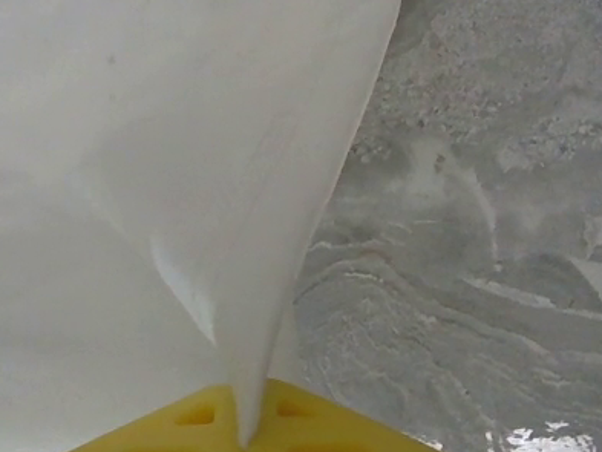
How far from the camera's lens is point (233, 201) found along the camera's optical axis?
0.187 m

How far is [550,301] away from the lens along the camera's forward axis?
0.590 feet

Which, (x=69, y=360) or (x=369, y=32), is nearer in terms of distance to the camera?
(x=369, y=32)

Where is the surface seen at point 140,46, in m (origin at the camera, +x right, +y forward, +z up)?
(-0.052, 0.185, 0.058)

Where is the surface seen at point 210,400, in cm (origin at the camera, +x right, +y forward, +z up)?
(-1.3, 8.5, -2.5)

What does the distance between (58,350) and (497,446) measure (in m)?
0.141

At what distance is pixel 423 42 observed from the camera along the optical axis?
0.175 metres

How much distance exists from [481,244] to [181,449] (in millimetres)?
129

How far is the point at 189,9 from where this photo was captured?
0.595ft

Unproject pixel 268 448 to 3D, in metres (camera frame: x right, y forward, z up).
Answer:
(-0.004, 0.072, -0.026)

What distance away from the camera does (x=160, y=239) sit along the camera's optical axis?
0.192 metres

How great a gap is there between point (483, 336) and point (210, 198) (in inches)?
3.60

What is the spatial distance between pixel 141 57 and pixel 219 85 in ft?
0.090

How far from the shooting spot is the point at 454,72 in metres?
0.176

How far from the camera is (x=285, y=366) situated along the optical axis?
193mm

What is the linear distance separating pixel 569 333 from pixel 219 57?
5.15 inches

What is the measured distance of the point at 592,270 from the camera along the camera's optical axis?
0.177m

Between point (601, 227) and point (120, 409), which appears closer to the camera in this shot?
point (601, 227)

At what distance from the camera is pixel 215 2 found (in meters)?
0.180

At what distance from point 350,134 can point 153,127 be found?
63mm
